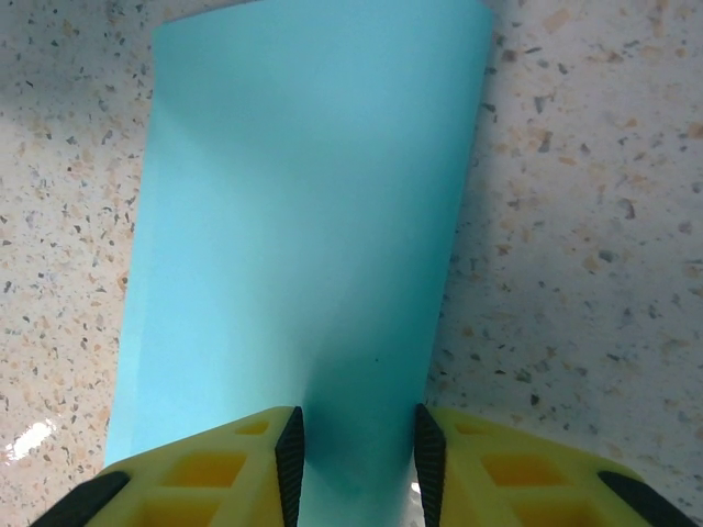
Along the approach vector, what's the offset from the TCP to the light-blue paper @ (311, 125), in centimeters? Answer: 3.3 cm
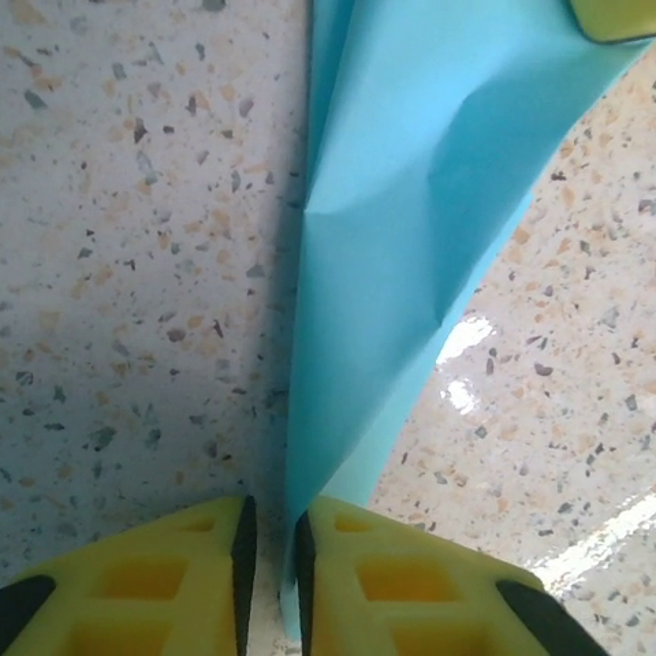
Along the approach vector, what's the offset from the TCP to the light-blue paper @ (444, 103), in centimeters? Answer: 2.7 cm
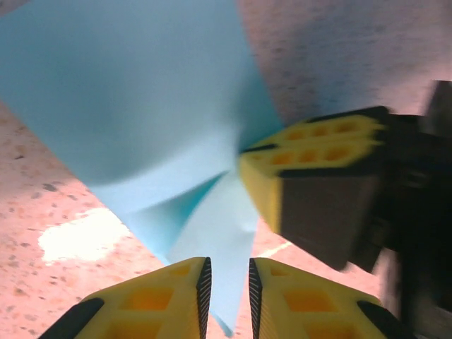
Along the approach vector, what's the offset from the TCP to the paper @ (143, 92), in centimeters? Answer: 4.9 cm
